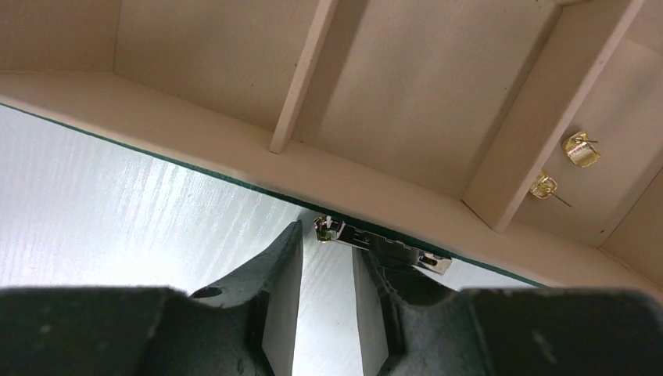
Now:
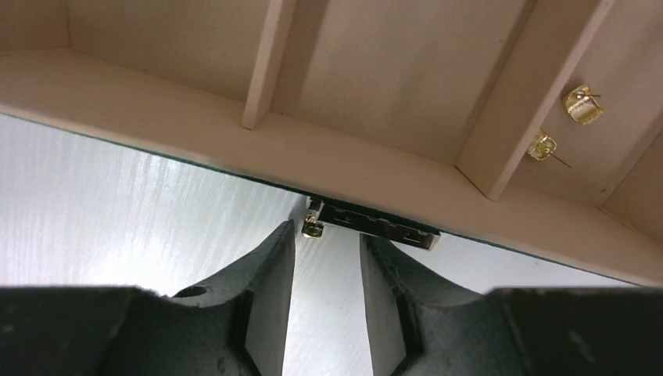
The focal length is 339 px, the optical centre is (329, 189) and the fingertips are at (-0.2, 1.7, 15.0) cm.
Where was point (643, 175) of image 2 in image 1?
[641, 218]
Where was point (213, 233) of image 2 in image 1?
[231, 243]
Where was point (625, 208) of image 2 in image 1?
[623, 249]
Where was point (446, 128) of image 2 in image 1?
[453, 164]
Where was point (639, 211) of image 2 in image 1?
[638, 252]
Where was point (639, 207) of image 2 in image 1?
[638, 249]
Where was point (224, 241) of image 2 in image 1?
[242, 252]
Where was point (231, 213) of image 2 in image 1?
[250, 226]
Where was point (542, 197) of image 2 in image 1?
[545, 234]
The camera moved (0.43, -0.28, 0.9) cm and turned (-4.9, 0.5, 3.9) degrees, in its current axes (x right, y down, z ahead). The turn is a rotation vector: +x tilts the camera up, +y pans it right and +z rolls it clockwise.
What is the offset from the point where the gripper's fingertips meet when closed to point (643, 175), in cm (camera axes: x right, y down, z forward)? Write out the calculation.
In image 1: (641, 218)
Lens distortion: small
With the camera's turn undone = (641, 218) rotated by (4.9, -0.5, -3.9) degrees = (636, 168)
Disparity in x = 636 - 643 = -7 px, too small to triangulate
Depth by eye ≈ 13.3 cm
Right of the camera ≈ 12.5 cm
Down from the camera ≈ -0.5 cm
From the fingertips = (right, down, depth) - fingertips = (12.5, -0.5, 13.3) - (-0.2, 1.7, 15.0) = (12.7, -2.2, -1.7) cm
Would the fingertips close on that exact spot? no
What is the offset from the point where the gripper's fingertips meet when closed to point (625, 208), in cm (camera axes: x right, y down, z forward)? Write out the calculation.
In image 1: (623, 249)
Lens distortion: small
With the camera's turn undone = (623, 249) rotated by (4.9, -0.5, -3.9) degrees = (618, 200)
Disparity in y = 200 - 208 = -8 px, too small to triangulate
Depth by eye ≈ 13.6 cm
Right of the camera = (x - centre x) × depth / focal length = (625 - 329) × 13.6 / 339 = 11.9 cm
Down from the camera = (y - centre y) × depth / focal length = (208 - 189) × 13.6 / 339 = 0.8 cm
From the fingertips = (right, down, depth) - fingertips = (11.9, 0.8, 13.6) - (-0.2, 1.7, 15.0) = (12.1, -0.9, -1.4) cm
Would the fingertips close on that exact spot? no
